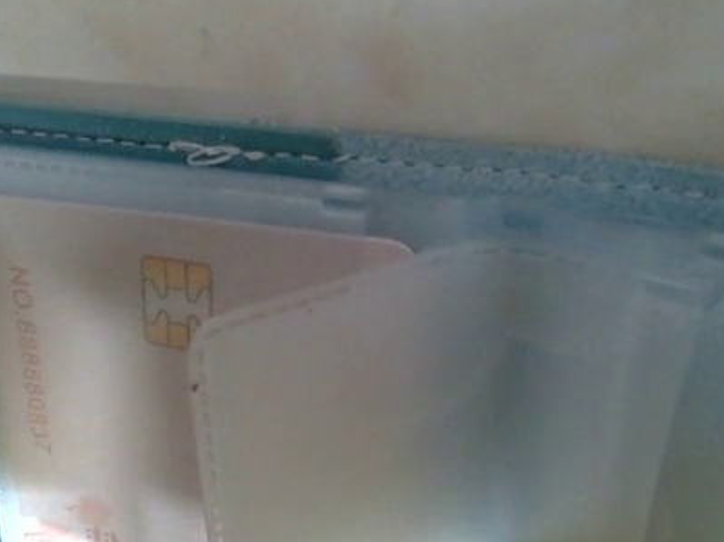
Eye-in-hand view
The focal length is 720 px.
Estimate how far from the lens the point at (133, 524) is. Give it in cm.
9.8cm
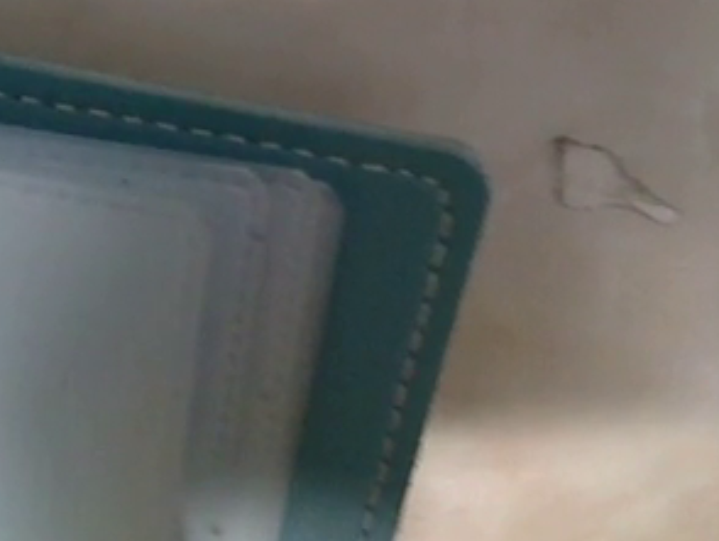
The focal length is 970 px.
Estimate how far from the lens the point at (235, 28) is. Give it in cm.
8.9cm
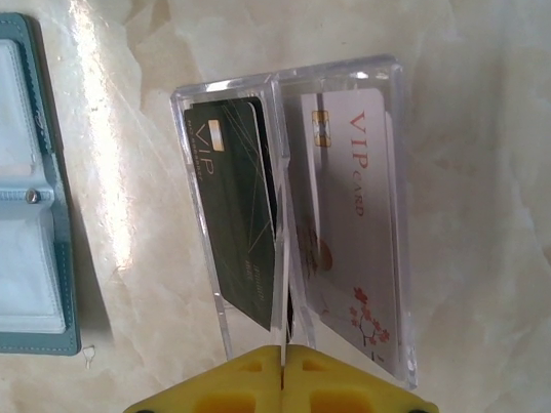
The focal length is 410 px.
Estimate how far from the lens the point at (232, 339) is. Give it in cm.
20.4cm
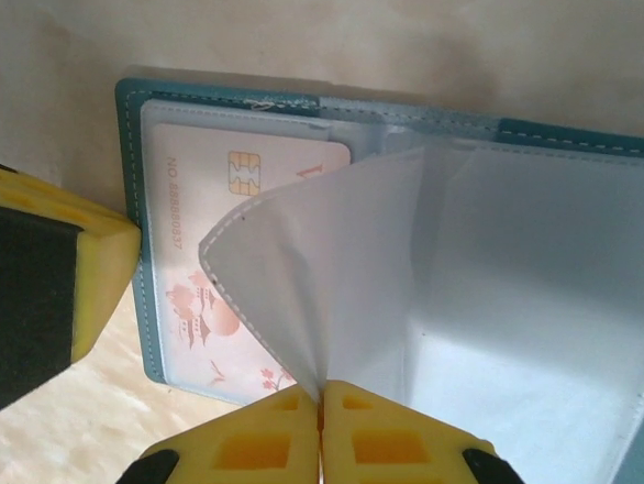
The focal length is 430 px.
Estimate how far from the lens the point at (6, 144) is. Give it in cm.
13.7cm
